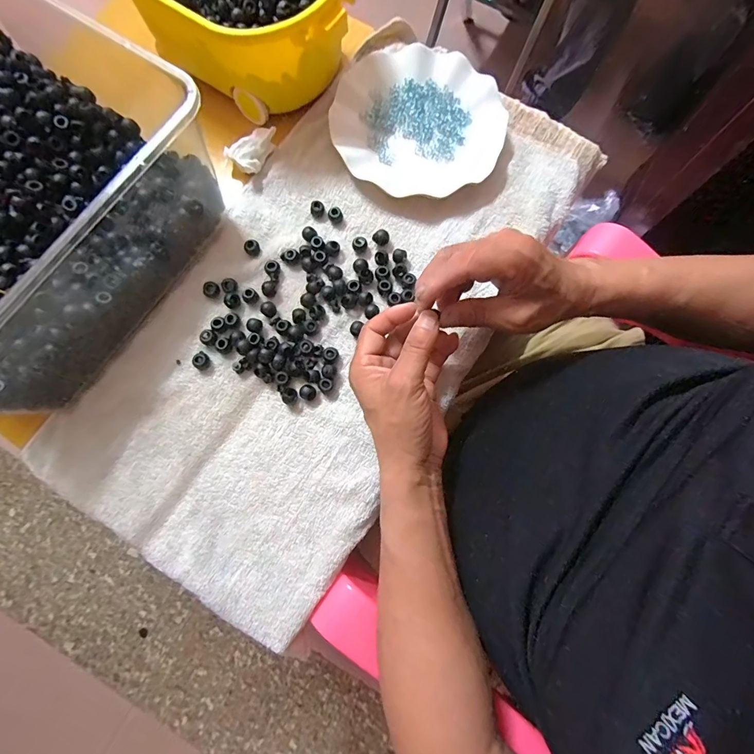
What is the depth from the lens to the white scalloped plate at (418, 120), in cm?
42.8
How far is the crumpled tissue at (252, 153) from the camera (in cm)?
41.9
